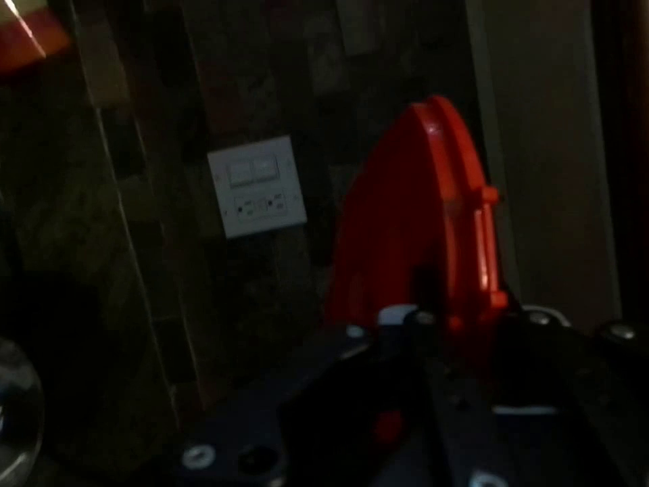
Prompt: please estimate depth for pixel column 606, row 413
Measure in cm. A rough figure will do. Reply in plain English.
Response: The depth of pixel column 606, row 413 is 8 centimetres.

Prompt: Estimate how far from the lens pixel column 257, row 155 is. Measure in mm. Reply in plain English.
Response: The camera sees pixel column 257, row 155 at a depth of 725 millimetres.

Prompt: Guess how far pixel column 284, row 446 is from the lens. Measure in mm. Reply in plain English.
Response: From where the picture was taken, pixel column 284, row 446 is about 88 millimetres away.

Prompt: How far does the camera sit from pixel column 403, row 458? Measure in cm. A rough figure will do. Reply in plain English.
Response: Pixel column 403, row 458 lies at roughly 8 centimetres from the camera.

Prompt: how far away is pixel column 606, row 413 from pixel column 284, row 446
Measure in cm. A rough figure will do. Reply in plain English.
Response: Straight-line distance, pixel column 284, row 446 to pixel column 606, row 413: 6 centimetres.

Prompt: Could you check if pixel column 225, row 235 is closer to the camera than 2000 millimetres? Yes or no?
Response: yes

